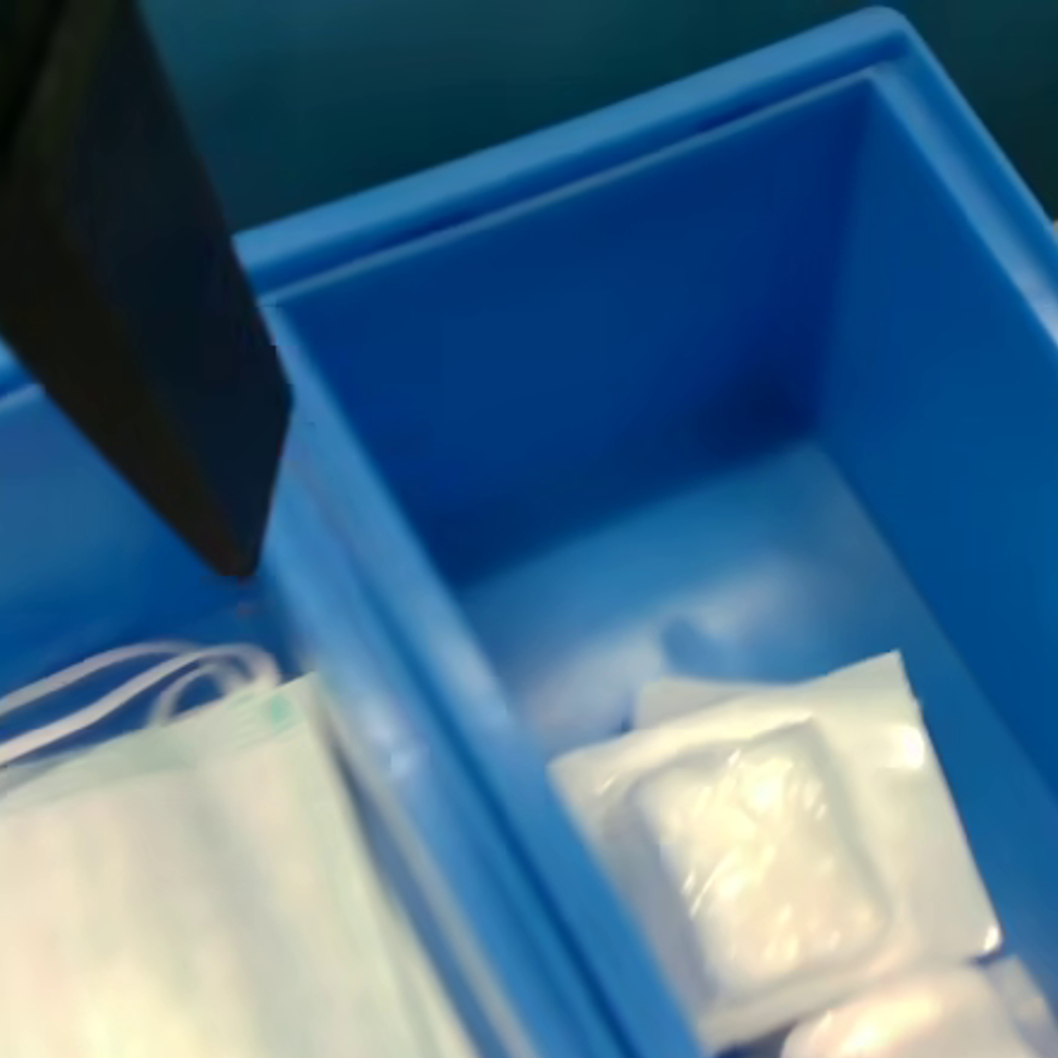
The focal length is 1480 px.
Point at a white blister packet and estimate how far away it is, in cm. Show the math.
Pixel: (776, 833)
Edge pixels: (721, 703), (830, 1000)
Apparent span = √((830 − 721)² + (1000 − 703)²) = 316 px
Physical span ≈ 6.4 cm
Depth = focal length × physical span ÷ apparent span = 1480 × 6.4 ÷ 316 = 30.0 cm
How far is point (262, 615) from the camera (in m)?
0.358
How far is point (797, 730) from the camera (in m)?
0.314
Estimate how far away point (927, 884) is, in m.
0.318
